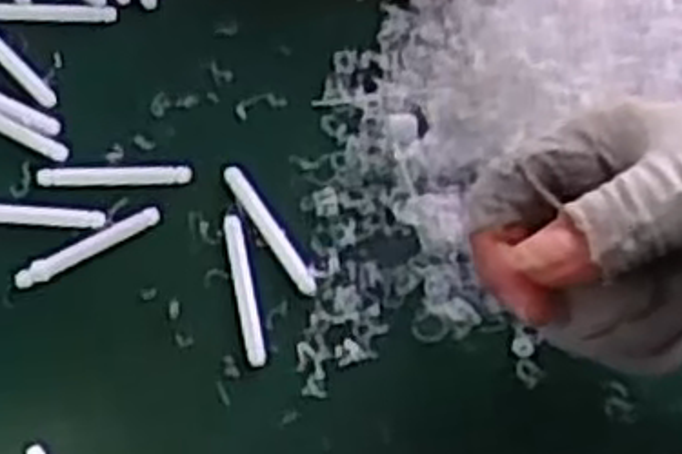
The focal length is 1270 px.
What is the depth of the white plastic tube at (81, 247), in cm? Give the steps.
Endpoints: (15, 285), (160, 212)
Real size ≈ 6.2 cm
Size in pixels = sqrt((160 - 15)^2 + (285 - 212)^2) = 162 px
Distance from the camera = focal length * real size / size in pixels = 1270 * 6.2 / 162 = 48.6 cm
